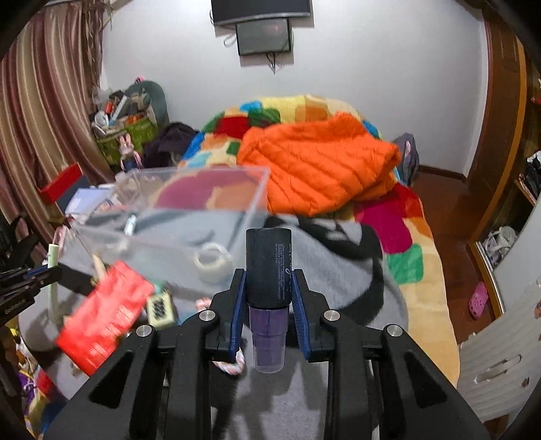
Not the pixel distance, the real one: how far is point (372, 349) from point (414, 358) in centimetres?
My estimate is 1.8 cm.
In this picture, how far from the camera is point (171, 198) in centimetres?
I'd say 33.5 cm.
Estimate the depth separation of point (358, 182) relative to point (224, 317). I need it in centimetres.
About 35.8 cm.
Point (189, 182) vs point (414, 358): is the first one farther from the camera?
Yep.
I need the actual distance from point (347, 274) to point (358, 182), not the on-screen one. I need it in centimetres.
The distance is about 29.6 cm.
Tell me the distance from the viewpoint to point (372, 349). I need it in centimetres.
Maybe 6.2 cm.
